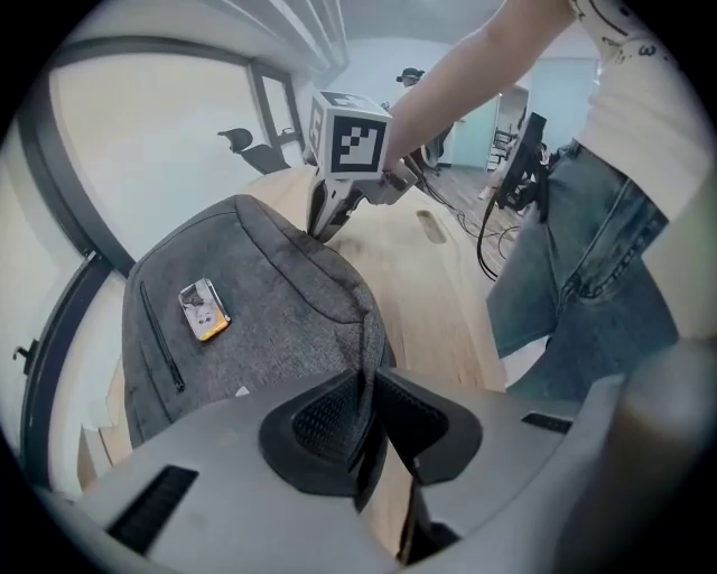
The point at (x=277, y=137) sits 49in from the camera.
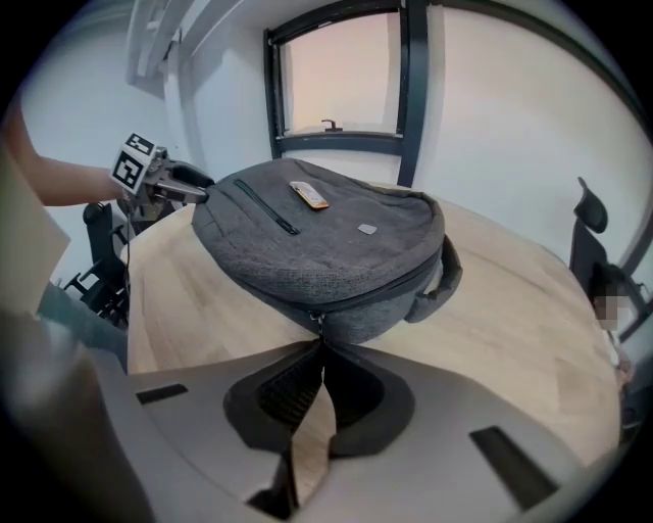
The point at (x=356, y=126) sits 26in from the camera.
